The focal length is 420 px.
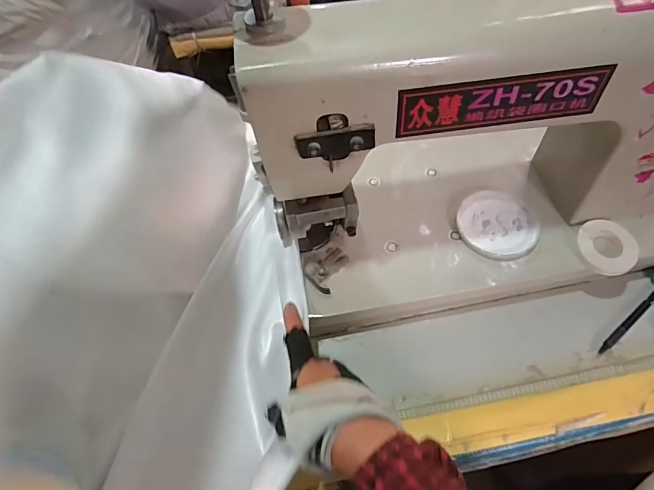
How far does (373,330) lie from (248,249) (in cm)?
17.0

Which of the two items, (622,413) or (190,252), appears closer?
(622,413)

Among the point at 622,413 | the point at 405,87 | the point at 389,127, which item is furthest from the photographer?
the point at 622,413

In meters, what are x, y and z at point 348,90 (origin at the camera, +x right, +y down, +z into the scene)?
(0.016, -0.107, 0.287)

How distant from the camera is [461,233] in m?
0.464

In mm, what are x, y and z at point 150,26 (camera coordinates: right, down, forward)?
(-541, -679, 1341)

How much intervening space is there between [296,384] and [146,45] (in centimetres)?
134.6

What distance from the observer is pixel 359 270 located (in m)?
0.459

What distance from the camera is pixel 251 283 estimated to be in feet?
1.527

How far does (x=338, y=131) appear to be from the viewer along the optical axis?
31.4 cm

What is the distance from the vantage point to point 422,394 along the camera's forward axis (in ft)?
1.418

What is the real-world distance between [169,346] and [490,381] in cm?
33.4

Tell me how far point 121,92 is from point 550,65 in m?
0.310

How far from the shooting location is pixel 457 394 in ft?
1.405

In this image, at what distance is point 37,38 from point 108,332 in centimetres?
91.4

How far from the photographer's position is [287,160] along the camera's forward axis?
0.337 metres

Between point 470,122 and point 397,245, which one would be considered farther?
point 397,245

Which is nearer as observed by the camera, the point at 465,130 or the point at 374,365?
the point at 465,130

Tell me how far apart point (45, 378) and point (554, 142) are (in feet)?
1.868

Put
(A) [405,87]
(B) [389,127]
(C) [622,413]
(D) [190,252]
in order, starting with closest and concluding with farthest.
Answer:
(A) [405,87] → (B) [389,127] → (C) [622,413] → (D) [190,252]

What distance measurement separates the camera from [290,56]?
275mm

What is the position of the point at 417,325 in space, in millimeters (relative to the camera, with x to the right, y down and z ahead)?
(105, 92, 473)

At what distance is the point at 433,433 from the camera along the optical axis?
1.326 feet
